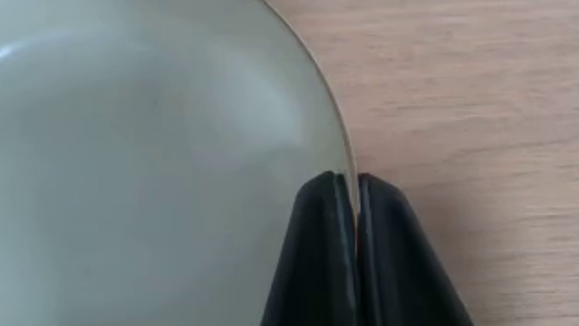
true distance the spot at pixel x=410, y=86 to the spot at pixel x=477, y=210 (centimeters): 3.6
farther from viewpoint the spot at pixel x=454, y=237 vs the spot at pixel x=303, y=13: spot at pixel x=303, y=13
3D distance between the spot at pixel x=394, y=88 and the spot at pixel x=536, y=84 (centimeters): 3.6
the spot at pixel x=410, y=86 depth (from camera) (centimeters): 15.6
the spot at pixel x=536, y=84 camera range (centimeters): 15.1
depth of the spot at pixel x=394, y=88 (centimeters): 15.7
range the spot at pixel x=454, y=237 to the spot at pixel x=346, y=11 (centimeters): 6.7
